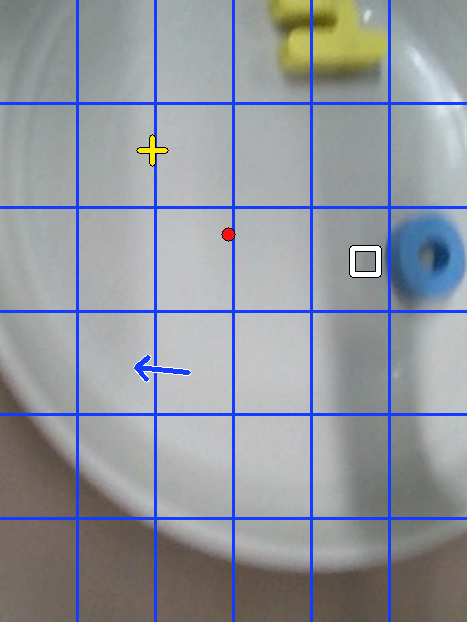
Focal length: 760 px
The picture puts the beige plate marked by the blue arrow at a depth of 0.19 meters.
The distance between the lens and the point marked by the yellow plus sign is 0.20 meters.
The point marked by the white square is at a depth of 0.22 meters.
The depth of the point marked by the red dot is 0.21 meters.
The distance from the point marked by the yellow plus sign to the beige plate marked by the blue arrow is 0.06 meters.
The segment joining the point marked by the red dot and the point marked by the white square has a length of 0.04 meters.
